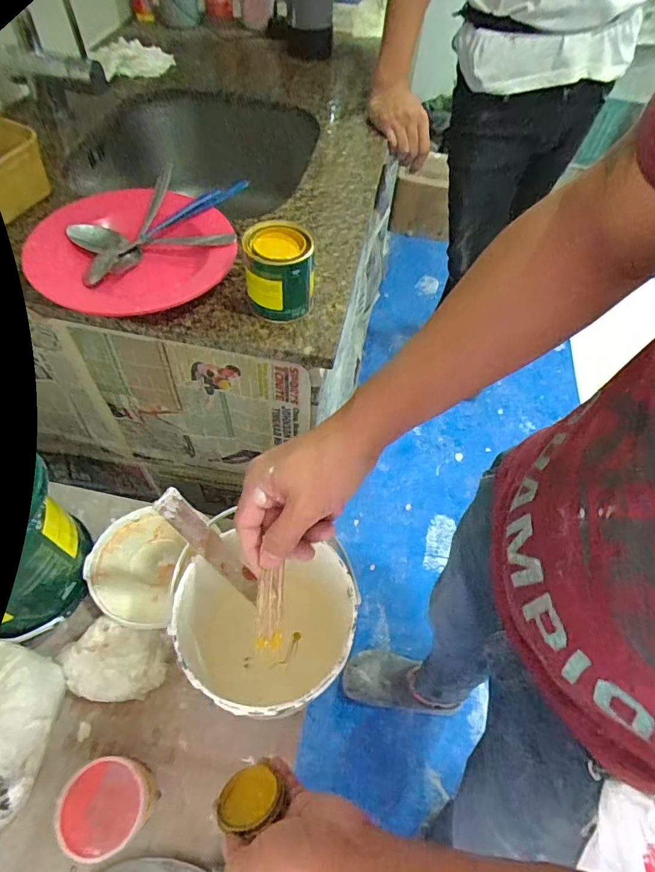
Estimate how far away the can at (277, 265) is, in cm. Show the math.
Endpoints: (277, 221), (277, 322)
Real span ≈ 10.7 cm
Apparent span = 322 - 221 = 101 px
Focal length ≈ 460 px
Distance from the camera = focal length × real span / apparent span = 460 × 10.7 / 101 = 48.7 cm
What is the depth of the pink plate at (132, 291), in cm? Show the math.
Endpoints: (22, 271), (237, 245)
Real span ≈ 24.4 cm
Apparent span = √((237 - 22)² + (271 - 245)²) = 217 px
Distance from the camera = focal length × real span / apparent span = 460 × 24.4 / 217 = 51.7 cm
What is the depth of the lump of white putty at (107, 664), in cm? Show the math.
Endpoints: (58, 659), (169, 659)
Real span ≈ 13.5 cm
Apparent span = 169 - 58 = 111 px
Distance from the camera = focal length × real span / apparent span = 460 × 13.5 / 111 = 55.9 cm
